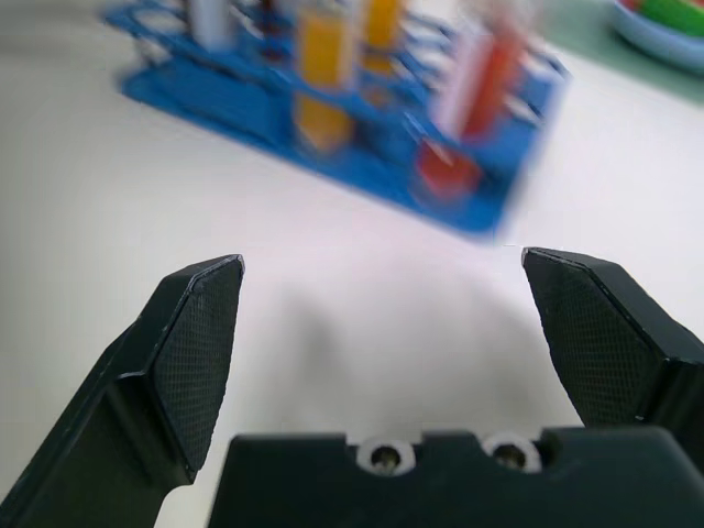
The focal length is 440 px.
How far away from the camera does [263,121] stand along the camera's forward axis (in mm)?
216

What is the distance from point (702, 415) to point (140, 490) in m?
0.082

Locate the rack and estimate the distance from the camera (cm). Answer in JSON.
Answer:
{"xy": [329, 144], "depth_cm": 21.8}

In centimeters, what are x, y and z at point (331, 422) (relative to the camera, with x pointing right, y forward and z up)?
(-0.5, 13.3, -4.9)

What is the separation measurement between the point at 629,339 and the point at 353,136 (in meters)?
0.176

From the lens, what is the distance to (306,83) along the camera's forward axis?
19.8cm

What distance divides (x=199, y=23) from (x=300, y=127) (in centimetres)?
6.8

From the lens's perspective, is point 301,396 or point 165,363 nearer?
point 165,363

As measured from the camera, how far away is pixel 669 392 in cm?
6.2

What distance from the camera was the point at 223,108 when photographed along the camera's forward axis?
0.222 m

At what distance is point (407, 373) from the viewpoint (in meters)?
0.147

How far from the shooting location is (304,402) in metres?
0.136

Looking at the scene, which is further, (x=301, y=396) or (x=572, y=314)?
(x=301, y=396)

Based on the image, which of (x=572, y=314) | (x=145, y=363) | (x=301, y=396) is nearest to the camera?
(x=145, y=363)

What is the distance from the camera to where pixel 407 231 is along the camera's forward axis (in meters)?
0.201

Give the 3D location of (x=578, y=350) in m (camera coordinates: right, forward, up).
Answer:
(0.044, 0.082, -0.017)

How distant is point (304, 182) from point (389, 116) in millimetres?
57

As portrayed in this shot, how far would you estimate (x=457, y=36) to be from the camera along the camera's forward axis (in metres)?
0.160
